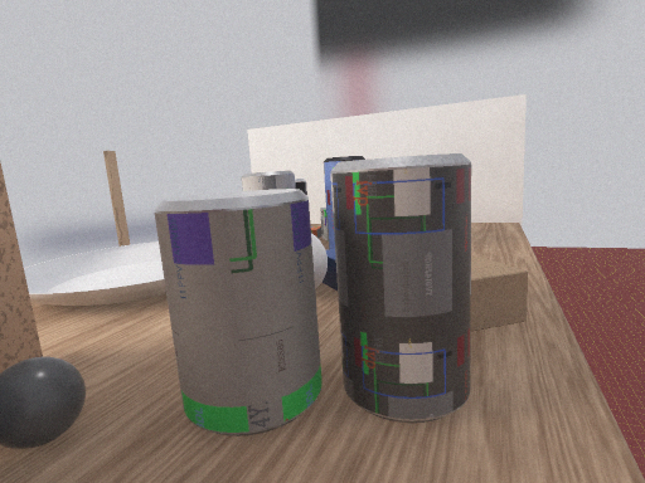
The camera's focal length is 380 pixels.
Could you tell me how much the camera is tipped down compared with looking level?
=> 10 deg
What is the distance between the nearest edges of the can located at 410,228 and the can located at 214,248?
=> 12 millimeters
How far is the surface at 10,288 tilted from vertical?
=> 0 deg
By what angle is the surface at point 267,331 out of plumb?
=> 0 deg
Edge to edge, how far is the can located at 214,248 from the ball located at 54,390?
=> 44 millimeters
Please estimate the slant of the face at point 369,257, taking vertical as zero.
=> 0 deg
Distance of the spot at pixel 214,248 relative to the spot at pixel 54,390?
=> 101 millimeters
